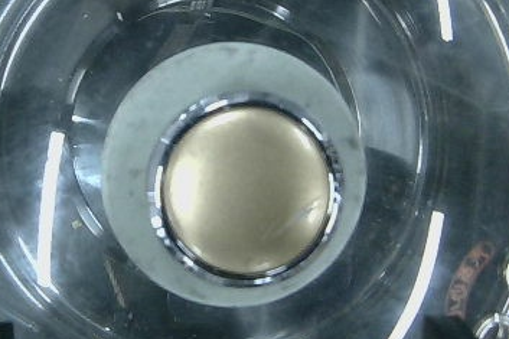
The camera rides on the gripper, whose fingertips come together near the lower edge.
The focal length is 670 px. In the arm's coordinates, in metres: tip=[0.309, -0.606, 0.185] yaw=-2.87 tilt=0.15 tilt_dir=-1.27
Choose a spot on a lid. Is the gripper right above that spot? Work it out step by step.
Lid: at (127, 163)
Spot straight below the gripper: (192, 227)
Gap right in the picture ≈ -0.020 m
Gap up in the picture ≈ 0.042 m
Picture right, in the arm's axes = (cos(yaw), sin(yaw)) = (cos(-2.87), sin(-2.87)) = (-0.963, -0.268)
Picture up, in the arm's axes = (-sin(yaw), cos(yaw)) = (0.268, -0.963)
Move = gap right · picture right + gap up · picture up = -0.020 · (-0.963, -0.268) + 0.042 · (0.268, -0.963) = (0.031, -0.035) m
New position = tip + move = (0.309, -0.606) + (0.031, -0.035) = (0.340, -0.641) m
Distance to move = √(0.031² + (-0.035)²) = 0.047 m
Lined up (within 0.02 m)? 0.047 ≥ 0.02, so no
